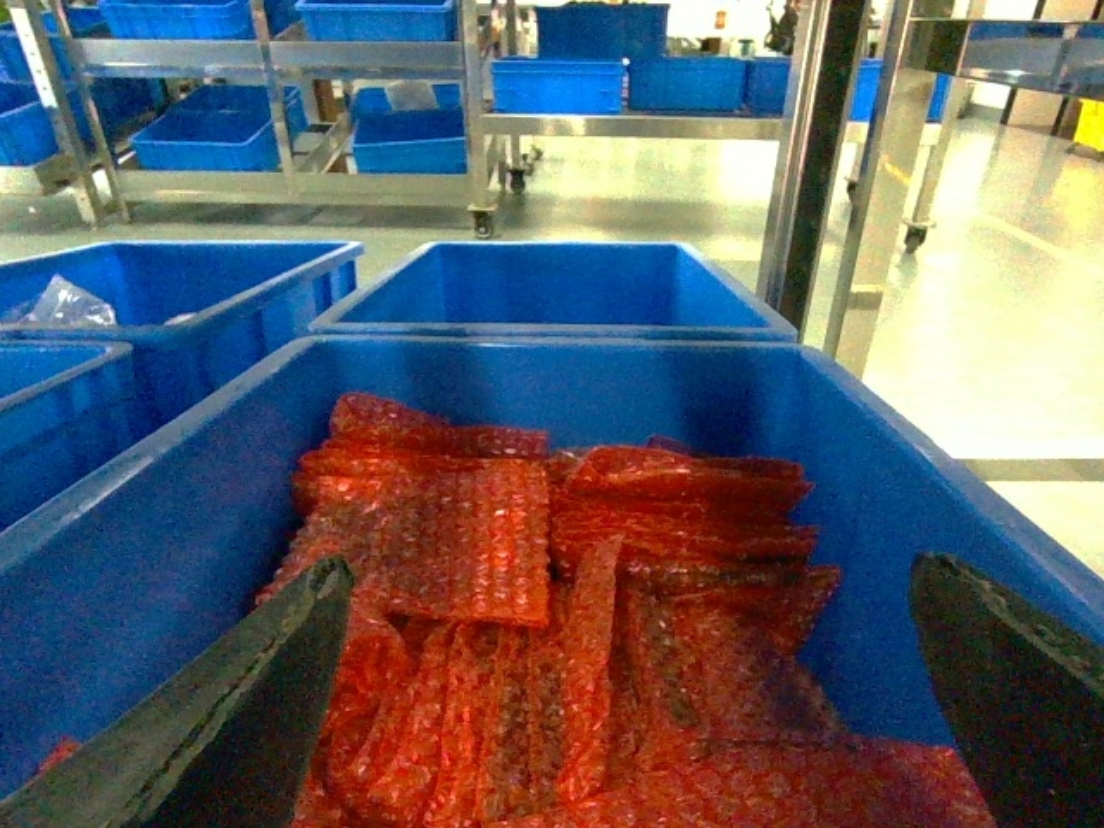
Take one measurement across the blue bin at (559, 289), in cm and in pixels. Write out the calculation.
Physical span ~ 35.0 cm
Edges: (367, 286), (751, 292)
Span in the image = sqrt((751 - 367)**2 + (292 - 286)**2) = 384 px
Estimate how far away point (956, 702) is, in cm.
9.1
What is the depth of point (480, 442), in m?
0.440
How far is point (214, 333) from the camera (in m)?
0.535
